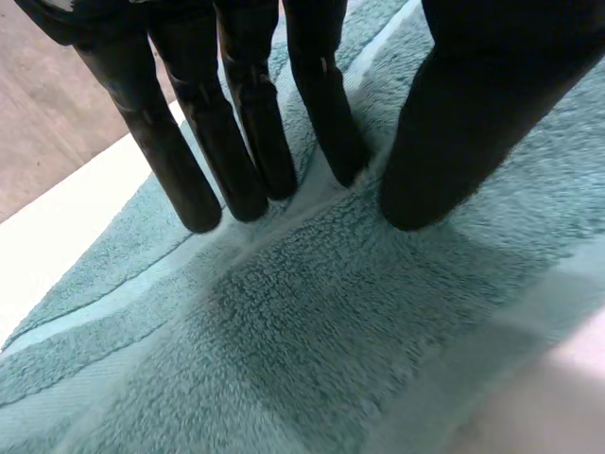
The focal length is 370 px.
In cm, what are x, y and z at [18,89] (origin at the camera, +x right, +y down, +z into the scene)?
(-41.5, -20.5, 53.5)

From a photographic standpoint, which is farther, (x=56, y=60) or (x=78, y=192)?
(x=56, y=60)

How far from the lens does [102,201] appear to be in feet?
1.21

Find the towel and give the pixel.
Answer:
(330, 322)

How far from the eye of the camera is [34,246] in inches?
14.25

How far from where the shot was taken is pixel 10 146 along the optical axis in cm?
54.3

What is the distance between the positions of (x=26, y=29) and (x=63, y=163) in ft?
0.62

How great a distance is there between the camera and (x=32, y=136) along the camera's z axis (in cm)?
55.7

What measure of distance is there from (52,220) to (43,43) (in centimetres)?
31.8

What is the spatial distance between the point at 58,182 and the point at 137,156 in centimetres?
23.7

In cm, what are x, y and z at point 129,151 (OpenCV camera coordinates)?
(-23.7, -10.7, 50.2)

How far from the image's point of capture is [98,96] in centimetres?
59.9

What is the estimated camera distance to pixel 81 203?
0.40m

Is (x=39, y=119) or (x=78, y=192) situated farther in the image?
(x=39, y=119)

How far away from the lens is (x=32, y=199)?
0.57m

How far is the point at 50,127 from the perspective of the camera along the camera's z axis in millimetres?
568

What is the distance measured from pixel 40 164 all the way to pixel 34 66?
0.14m
